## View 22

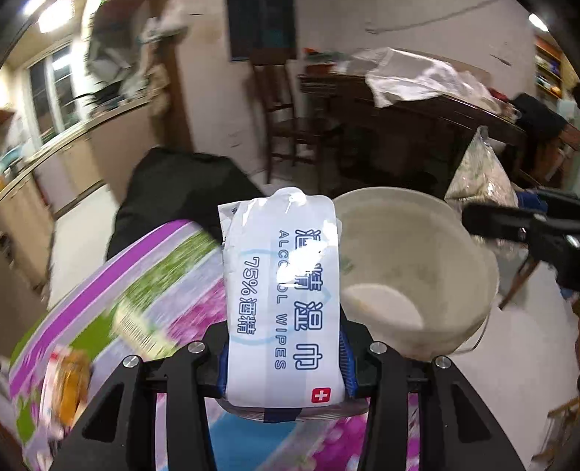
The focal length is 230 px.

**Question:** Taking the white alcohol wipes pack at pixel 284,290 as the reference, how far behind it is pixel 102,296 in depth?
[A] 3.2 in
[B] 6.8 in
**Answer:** [B] 6.8 in

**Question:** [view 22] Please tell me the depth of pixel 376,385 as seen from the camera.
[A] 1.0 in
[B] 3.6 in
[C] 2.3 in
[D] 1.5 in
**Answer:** [C] 2.3 in

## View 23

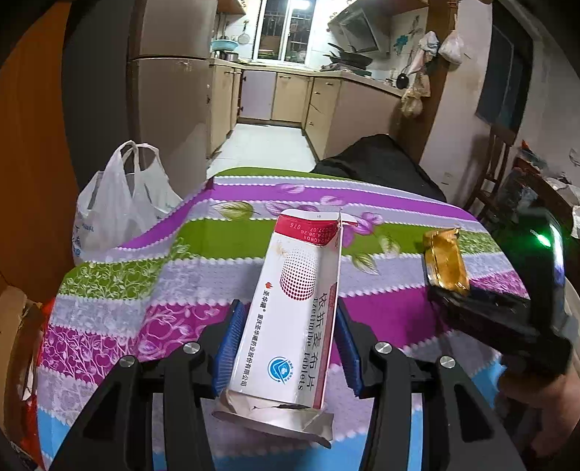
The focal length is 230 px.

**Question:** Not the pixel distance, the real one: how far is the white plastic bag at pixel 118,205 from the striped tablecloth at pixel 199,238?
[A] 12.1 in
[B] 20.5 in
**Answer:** [A] 12.1 in

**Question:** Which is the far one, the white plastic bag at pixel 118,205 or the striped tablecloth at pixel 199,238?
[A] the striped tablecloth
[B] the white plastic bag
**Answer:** [B] the white plastic bag

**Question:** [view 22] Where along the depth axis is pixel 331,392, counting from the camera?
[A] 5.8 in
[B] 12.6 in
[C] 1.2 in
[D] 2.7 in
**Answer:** [D] 2.7 in

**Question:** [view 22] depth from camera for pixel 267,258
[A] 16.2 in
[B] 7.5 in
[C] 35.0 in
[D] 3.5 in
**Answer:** [D] 3.5 in

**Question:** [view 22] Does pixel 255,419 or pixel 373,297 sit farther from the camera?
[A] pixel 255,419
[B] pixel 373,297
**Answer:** [B] pixel 373,297

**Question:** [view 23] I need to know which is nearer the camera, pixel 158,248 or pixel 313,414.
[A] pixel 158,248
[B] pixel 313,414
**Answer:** [B] pixel 313,414

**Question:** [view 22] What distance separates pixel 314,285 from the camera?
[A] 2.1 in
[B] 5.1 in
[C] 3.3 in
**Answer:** [C] 3.3 in

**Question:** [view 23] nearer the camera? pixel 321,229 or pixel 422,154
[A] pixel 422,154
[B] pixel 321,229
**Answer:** [B] pixel 321,229

